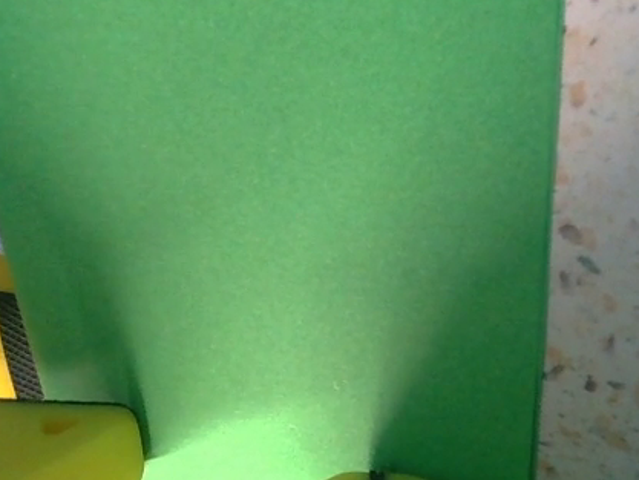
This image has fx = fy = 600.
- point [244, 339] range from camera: 4 inches.
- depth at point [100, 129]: 4 inches.
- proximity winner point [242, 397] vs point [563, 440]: Point [563, 440].
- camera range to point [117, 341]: 5 inches.
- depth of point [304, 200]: 3 inches.
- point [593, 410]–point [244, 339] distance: 2 inches.
